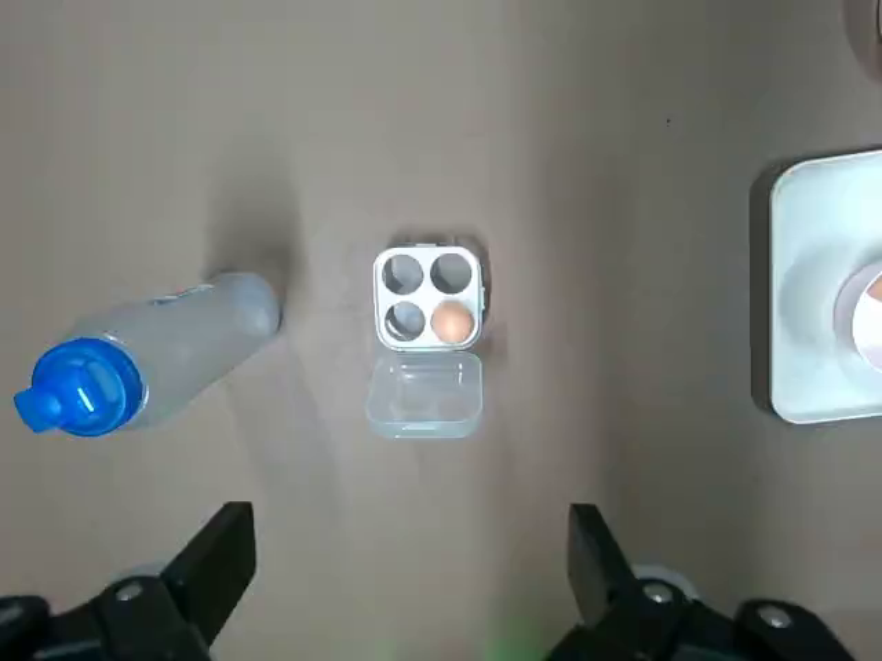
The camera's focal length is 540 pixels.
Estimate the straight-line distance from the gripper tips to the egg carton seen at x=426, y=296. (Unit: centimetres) 38.1 centimetres
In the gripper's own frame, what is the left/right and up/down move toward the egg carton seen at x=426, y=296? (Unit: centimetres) left by 1.5 centimetres and up by 4.4 centimetres
